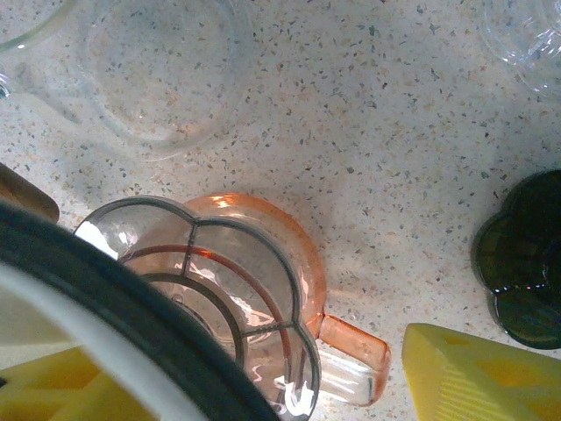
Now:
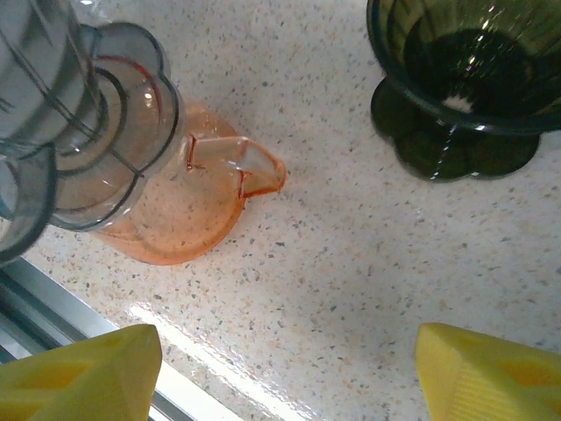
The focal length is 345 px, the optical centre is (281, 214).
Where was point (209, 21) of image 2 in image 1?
[284, 53]
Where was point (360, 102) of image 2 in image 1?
[461, 223]
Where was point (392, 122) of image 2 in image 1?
[497, 272]
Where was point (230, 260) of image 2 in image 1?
hidden
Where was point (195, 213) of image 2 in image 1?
hidden
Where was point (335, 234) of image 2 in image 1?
[402, 366]
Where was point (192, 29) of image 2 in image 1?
[258, 59]
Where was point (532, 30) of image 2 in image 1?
out of view
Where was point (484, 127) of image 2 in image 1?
out of view
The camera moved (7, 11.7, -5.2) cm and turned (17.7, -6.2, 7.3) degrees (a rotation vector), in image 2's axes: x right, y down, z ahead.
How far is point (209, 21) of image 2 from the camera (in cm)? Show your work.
In image 1: (284, 53)
Lens distortion: small
Corrected for the turn = (284, 53) rotated by (-17.7, 6.2, -7.3) degrees = (307, 168)
Parallax in y = 168 - 21 = 147 px
Pixels from centre = 168 - 214 = -46 px
Depth = (focal length * move down - pixels from centre * move ahead) / parallax = (345 * 11.7 - (-46) * (-5.2)) / 147 = (4036.5 - 239.2) / 147 = 3797.3 / 147 = 25.8 cm
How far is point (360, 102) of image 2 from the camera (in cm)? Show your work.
In image 1: (461, 223)
Lens distortion: small
Corrected for the turn = (461, 223) rotated by (-17.7, 6.2, -7.3) degrees = (529, 309)
Parallax in y = 309 - 102 = 207 px
Pixels from centre = 309 - 214 = 95 px
Depth = (focal length * move down - pixels from centre * move ahead) / parallax = (345 * 11.7 - 95 * (-5.2)) / 207 = (4036.5 - (-494)) / 207 = 4530.5 / 207 = 21.9 cm
